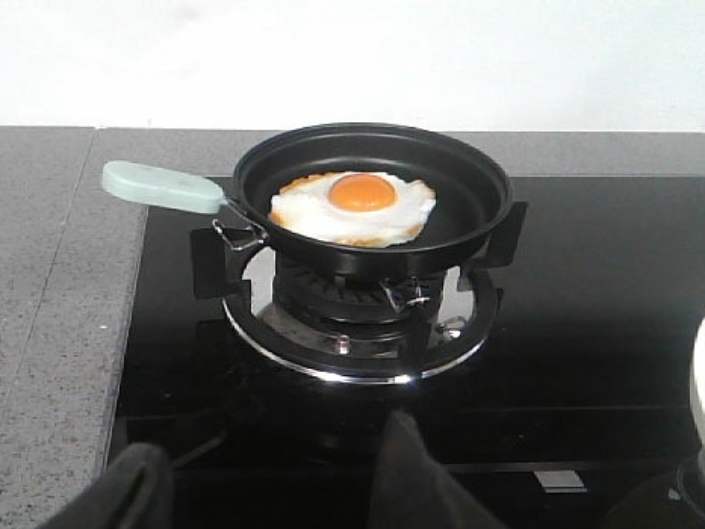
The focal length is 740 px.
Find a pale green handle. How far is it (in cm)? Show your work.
Pixel: (135, 182)
Edge pixels: (103, 176), (222, 199)
Size in the image = √((222 − 103)² + (199 − 176)²) = 121 px
Actual size ≈ 6.2 cm
Depth = focal length × actual size ÷ size in the image = 740 × 6.2 ÷ 121 = 37.9 cm
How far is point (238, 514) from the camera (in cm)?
35.6
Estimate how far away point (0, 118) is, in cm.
68.3
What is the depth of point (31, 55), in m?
0.647
